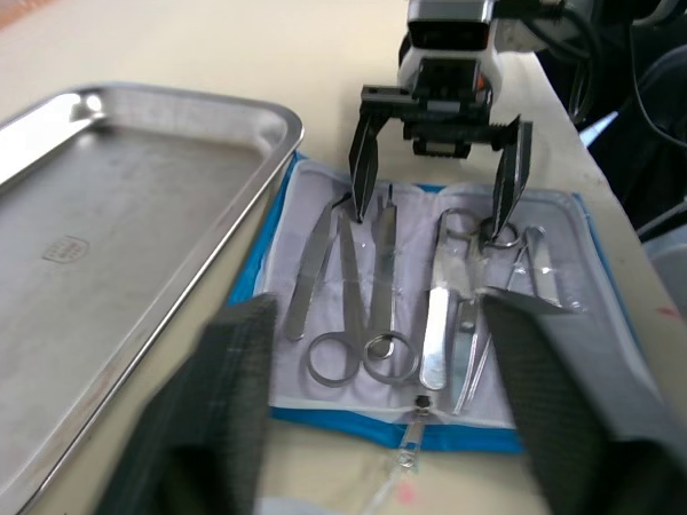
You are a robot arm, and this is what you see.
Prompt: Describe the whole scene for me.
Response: A clear-fronted pouch with blue edging lies on a pale tabletop, holding several metal instruments. A shiny metal tray sits to the left, and a robot arm with a black two-fingered gripper reaches over the pouch from above. Blurry dark gripper fingers show at the bottom of the view.

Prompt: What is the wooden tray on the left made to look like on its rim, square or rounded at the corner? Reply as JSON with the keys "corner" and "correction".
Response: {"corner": "rounded", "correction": "The tray is shiny metal, not wooden."}

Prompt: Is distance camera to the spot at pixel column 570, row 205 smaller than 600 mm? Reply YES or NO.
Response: YES

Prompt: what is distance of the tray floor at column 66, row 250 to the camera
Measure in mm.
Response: 252 mm

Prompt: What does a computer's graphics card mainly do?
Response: It renders images for the display.

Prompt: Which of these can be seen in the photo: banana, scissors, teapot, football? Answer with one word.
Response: Scissors

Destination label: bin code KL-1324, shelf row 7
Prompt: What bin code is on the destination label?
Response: The bin code is KL-1324.

